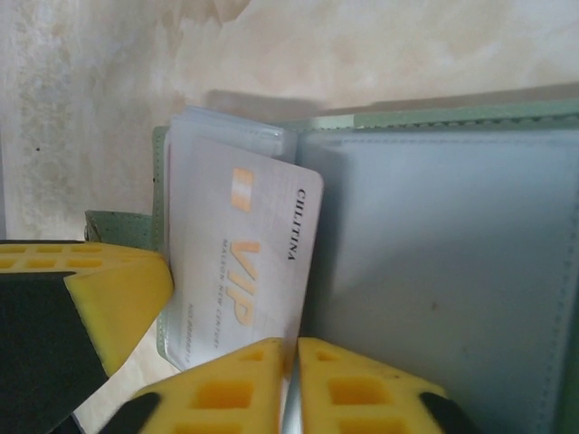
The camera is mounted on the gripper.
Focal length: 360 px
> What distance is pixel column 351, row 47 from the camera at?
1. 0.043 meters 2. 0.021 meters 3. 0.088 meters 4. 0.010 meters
3
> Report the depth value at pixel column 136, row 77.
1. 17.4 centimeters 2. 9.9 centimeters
1
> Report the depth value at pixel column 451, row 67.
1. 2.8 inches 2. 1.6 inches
1
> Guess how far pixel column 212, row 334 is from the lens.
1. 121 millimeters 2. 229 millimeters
1
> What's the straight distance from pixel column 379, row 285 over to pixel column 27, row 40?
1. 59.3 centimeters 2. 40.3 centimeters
2
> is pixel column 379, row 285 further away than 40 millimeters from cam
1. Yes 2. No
1
